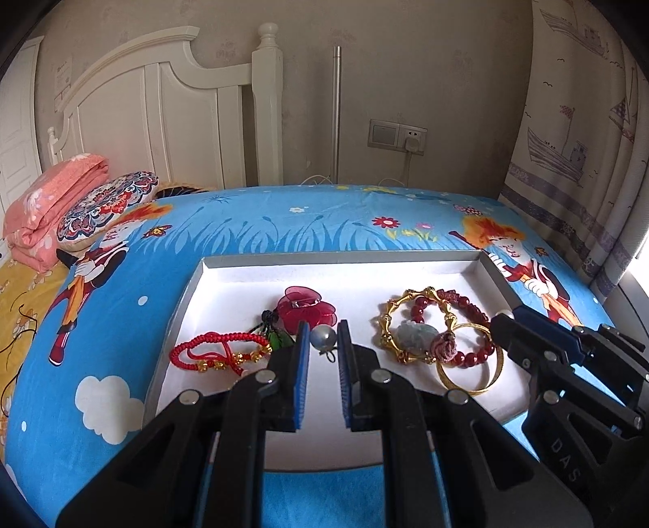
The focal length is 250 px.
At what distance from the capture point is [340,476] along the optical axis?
0.108m

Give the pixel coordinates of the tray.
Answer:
(325, 260)

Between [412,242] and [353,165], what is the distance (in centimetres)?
50.9

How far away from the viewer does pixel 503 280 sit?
203 mm

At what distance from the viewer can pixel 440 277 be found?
9.44 inches

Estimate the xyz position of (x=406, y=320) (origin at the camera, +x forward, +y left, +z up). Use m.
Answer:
(0.198, -0.069, -0.044)

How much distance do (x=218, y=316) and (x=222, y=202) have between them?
0.228m

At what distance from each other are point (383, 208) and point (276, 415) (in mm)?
354

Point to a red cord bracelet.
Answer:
(215,351)

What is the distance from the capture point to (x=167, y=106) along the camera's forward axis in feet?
1.946

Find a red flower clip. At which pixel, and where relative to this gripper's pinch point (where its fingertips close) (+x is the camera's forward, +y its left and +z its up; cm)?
(307, 308), offset (5.2, 1.1, 0.5)

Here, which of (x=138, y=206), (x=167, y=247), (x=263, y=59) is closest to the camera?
(x=167, y=247)

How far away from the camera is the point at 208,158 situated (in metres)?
0.710

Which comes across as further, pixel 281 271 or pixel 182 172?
pixel 182 172

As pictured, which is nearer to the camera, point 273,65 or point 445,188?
point 273,65

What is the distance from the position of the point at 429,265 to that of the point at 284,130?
648 mm

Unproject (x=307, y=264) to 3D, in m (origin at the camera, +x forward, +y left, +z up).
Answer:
(0.225, 0.015, 0.003)

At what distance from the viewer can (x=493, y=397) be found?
0.454ft

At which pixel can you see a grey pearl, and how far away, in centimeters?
[323, 338], 11.4 centimeters

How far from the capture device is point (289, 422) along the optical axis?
0.061m

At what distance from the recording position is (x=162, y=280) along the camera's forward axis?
0.753ft
